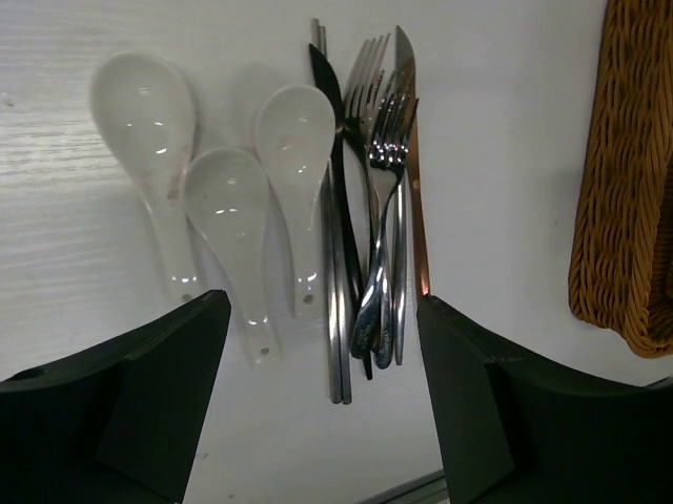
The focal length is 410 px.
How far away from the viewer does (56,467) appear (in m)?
0.064

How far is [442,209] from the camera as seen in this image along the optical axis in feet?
0.915

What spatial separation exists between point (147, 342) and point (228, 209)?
12.5cm

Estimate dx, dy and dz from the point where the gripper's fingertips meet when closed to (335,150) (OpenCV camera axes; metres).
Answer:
(0.006, -0.077, 0.089)

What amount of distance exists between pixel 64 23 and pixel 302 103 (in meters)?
0.109

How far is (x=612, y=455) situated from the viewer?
0.163 ft

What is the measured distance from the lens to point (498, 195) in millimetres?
295

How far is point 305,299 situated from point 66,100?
158 mm

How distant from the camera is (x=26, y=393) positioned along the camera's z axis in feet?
0.185

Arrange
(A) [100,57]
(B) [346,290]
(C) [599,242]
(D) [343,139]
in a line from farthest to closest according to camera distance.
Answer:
(C) [599,242] > (B) [346,290] > (D) [343,139] > (A) [100,57]

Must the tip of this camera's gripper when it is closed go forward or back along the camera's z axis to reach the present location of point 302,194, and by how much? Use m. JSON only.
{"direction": "forward", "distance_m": 0.086}

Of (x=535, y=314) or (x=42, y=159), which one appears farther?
(x=535, y=314)

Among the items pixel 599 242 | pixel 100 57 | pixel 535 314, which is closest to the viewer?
pixel 100 57

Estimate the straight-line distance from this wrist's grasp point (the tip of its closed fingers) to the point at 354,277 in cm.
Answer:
11.3

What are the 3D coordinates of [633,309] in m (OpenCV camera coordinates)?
(0.212, 0.038, 0.291)

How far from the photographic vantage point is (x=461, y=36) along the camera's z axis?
25.4 cm

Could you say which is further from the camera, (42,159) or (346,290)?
(346,290)

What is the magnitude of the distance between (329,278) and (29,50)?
0.182m

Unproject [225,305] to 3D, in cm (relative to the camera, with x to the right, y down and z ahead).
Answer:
(-4.1, 1.8, 15.4)

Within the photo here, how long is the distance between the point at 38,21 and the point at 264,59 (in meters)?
0.098

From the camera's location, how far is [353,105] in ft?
0.775

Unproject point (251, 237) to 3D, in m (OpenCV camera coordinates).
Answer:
(-0.046, -0.010, 0.224)

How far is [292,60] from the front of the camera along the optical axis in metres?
0.219

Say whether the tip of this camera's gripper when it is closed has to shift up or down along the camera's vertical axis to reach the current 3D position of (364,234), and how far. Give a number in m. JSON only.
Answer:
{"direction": "up", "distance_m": 0.030}

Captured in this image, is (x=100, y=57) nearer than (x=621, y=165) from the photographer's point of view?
Yes

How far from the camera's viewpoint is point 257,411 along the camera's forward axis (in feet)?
0.851

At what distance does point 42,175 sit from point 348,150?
0.155 metres
